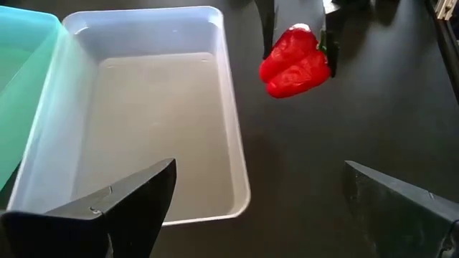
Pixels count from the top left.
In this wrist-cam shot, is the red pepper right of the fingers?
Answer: Yes.
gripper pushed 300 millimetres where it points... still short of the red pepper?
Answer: No.
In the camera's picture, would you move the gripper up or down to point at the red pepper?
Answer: up
